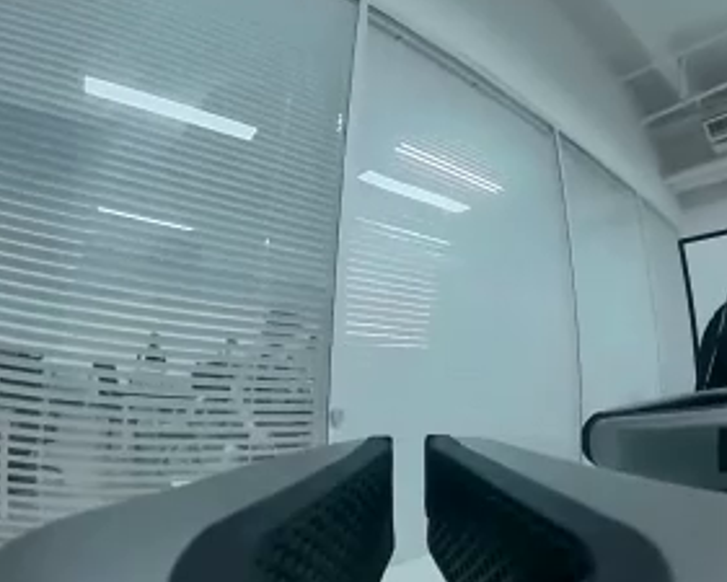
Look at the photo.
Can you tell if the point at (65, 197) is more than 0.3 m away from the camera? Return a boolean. true
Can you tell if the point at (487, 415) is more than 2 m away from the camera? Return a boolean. false
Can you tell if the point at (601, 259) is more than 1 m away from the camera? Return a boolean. true
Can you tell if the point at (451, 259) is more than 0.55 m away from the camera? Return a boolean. true
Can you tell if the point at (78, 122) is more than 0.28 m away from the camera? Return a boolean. true
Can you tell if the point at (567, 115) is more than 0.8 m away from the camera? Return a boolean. true
